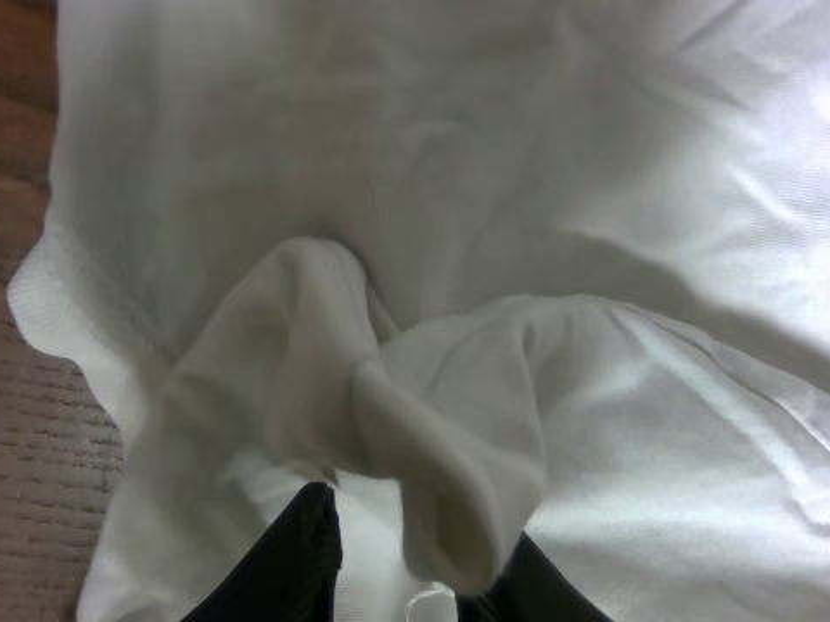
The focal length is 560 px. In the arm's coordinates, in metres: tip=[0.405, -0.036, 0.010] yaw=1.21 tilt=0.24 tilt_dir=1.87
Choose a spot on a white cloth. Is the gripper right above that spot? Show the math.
White cloth: pixel (664, 156)
Where the gripper would land: (384, 489)
Gap right in the picture ≈ 0.055 m
Gap up in the picture ≈ 0.057 m
Picture right, in the arm's axes = (cos(yaw), sin(yaw)) = (cos(1.21), sin(1.21)) = (0.353, 0.936)
Picture up, in the arm's axes = (-sin(yaw), cos(yaw)) = (-0.936, 0.353)
Move = gap right · picture right + gap up · picture up = 0.055 · (0.353, 0.936) + 0.057 · (-0.936, 0.353) = (-0.034, 0.072) m
Goal = tip + move = (0.405, -0.036) + (-0.034, 0.072) = (0.371, 0.036) m
Distance to move = √((-0.034)² + 0.072²) = 0.080 m
Lined up (within 0.02 m)? 0.080 ≥ 0.02, so no
